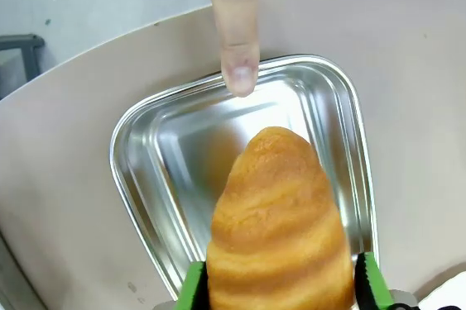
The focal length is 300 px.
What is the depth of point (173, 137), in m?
0.179
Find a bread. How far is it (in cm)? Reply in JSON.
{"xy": [276, 245], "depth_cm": 11.3}
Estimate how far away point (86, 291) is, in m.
0.212
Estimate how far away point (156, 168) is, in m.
0.181
